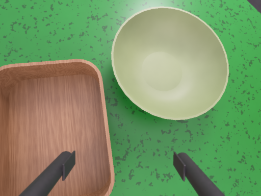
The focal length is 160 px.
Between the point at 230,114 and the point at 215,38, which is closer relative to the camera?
the point at 215,38

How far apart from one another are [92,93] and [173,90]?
0.139m

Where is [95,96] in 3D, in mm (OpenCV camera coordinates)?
(-57, -2, 270)

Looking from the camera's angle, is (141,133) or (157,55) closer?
(141,133)

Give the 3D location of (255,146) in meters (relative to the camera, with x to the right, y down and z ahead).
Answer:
(0.222, 0.087, 0.293)

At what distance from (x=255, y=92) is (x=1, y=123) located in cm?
43.1

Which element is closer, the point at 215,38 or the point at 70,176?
the point at 70,176

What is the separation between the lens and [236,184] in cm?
27.3

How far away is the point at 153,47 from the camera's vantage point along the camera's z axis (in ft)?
0.996

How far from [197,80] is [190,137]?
0.100 meters

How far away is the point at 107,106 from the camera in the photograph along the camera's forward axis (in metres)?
0.272

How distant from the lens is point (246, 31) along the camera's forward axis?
351 mm

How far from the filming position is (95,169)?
245 mm

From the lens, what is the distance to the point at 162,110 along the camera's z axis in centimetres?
25.7

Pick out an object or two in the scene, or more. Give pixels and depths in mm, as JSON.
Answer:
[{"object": "bin", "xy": [54, 125], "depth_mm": 250}, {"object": "bowl", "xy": [170, 63], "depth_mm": 302}]

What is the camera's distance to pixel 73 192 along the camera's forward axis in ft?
0.767

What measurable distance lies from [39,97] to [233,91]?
0.344 meters

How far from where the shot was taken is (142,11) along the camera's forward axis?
26.2cm
